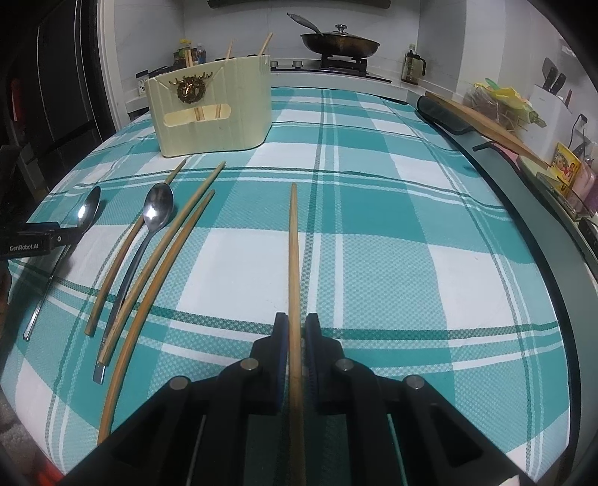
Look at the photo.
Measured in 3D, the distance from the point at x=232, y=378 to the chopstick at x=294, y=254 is 10 centimeters.
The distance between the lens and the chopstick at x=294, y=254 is 16 centimeters.
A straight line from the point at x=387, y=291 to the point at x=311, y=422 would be 9 centimeters long.
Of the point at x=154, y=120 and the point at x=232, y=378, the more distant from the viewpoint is the point at x=154, y=120.
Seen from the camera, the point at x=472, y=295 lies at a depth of 14 centimeters.
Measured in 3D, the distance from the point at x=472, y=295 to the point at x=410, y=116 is 51 centimeters.
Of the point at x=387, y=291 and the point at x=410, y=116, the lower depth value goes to the point at x=387, y=291.
